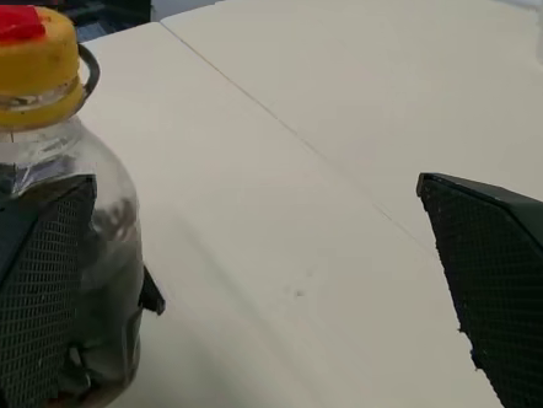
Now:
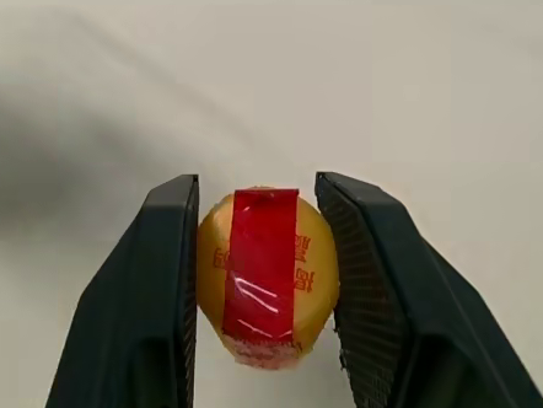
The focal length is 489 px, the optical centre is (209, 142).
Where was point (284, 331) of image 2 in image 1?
moved
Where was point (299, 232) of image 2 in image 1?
moved
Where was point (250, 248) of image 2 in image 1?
moved
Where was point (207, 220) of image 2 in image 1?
on the gripper
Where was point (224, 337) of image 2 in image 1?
on the gripper
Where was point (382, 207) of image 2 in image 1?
on the gripper
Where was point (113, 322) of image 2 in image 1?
on the gripper
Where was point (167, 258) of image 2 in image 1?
on the gripper
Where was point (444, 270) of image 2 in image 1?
on the gripper
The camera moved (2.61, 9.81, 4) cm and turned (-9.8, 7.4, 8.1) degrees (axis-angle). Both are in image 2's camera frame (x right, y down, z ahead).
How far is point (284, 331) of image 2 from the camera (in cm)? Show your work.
Same point in image 1: it moved, so can't triangulate
Depth ≈ 7.3 cm
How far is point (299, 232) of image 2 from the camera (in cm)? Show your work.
Same point in image 1: it moved, so can't triangulate
Depth ≈ 7.9 cm
